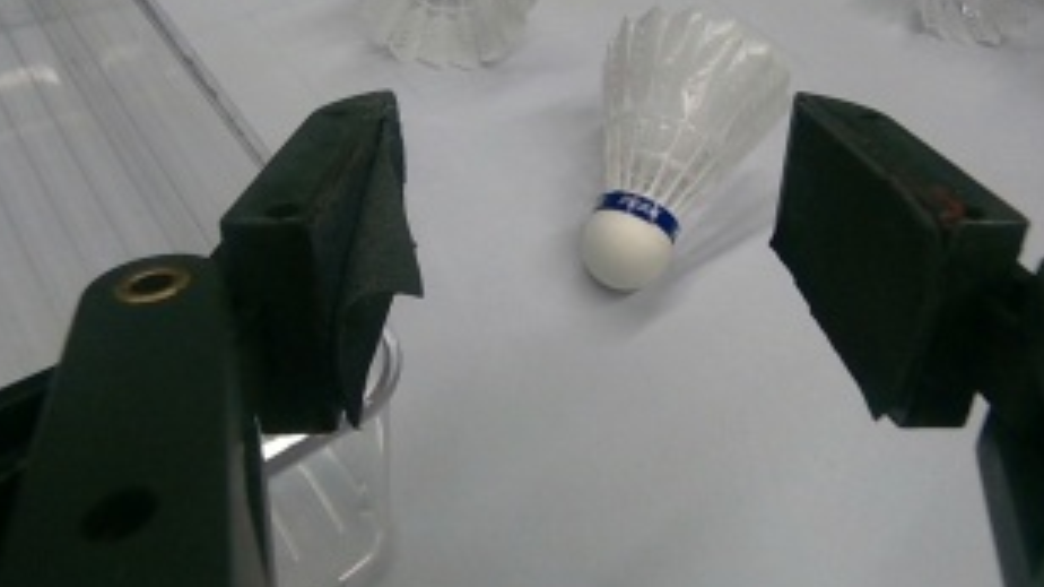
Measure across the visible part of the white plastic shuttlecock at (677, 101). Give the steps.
Real span ≈ 6.8 cm
Edge pixels: (593, 212), (735, 26)
Span in the image = sqrt((735 - 593)^2 + (212 - 26)^2) = 234 px
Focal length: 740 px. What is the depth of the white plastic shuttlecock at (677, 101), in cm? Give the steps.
Distance from the camera = focal length * real span / span in the image = 740 * 6.8 / 234 = 21.5 cm
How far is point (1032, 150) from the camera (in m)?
0.296
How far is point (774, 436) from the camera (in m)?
0.195
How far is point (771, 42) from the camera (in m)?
0.321
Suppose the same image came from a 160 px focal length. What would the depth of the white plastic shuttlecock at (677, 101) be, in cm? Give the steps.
Distance from the camera = focal length * real span / span in the image = 160 * 6.8 / 234 = 4.6 cm
